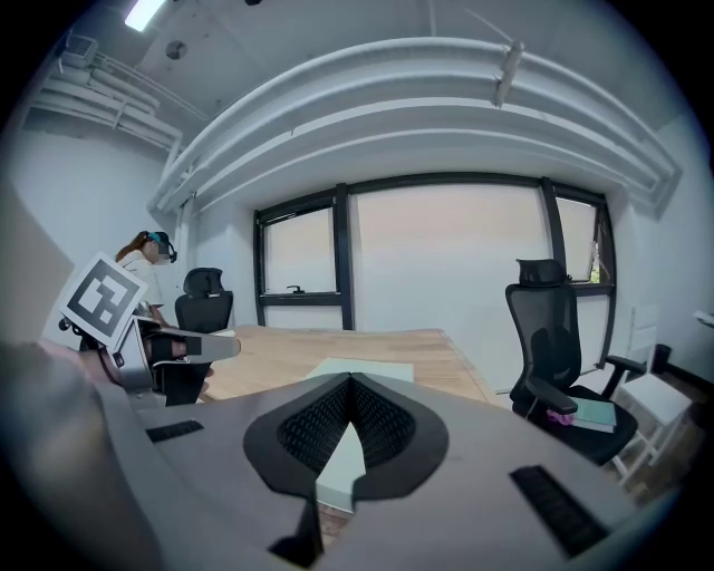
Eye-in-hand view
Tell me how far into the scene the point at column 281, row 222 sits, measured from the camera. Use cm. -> Close to 136.9 cm.
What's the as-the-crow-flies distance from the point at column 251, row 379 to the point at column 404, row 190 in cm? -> Close to 135.6 cm.
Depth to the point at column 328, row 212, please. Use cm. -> Approximately 123.8 cm.
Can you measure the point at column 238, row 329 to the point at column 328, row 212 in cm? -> About 106.4 cm apart.
